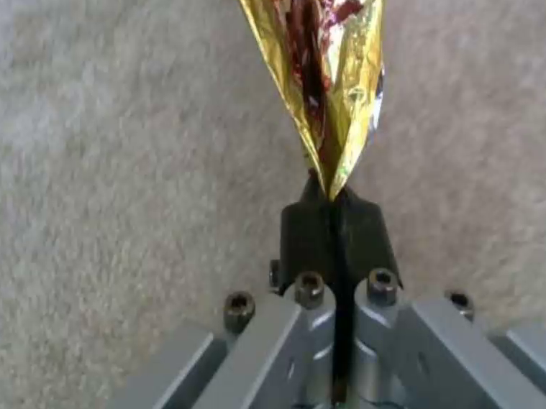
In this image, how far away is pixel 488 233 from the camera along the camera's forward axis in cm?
13.7

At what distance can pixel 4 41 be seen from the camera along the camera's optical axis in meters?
0.144

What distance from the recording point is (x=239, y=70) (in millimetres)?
145

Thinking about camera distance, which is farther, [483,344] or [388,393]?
[388,393]

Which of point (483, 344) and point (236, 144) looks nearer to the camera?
point (483, 344)

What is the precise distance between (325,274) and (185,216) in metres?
0.061

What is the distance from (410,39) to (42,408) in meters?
0.177

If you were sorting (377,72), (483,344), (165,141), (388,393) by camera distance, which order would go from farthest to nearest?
(165,141)
(377,72)
(388,393)
(483,344)

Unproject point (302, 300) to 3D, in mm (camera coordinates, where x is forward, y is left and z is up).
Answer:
(92, -8, -19)

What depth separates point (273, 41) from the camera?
117 mm

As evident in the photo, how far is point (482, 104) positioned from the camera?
5.73 inches

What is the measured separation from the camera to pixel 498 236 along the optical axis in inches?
5.40

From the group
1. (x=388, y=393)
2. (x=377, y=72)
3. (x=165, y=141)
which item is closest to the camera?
(x=388, y=393)

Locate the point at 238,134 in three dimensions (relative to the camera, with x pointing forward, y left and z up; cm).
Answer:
(14.0, 1.4, 2.1)

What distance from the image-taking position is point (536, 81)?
0.148 m

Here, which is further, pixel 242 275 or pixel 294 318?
pixel 242 275

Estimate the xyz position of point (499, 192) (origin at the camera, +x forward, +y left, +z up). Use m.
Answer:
(0.140, -0.094, 0.004)

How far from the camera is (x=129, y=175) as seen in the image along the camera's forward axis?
137mm

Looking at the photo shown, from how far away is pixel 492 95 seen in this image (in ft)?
0.480

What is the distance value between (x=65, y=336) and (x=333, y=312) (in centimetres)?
9.7

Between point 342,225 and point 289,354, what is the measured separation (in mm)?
42

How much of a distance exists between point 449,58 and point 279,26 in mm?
82

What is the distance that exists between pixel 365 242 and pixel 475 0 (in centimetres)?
11.2
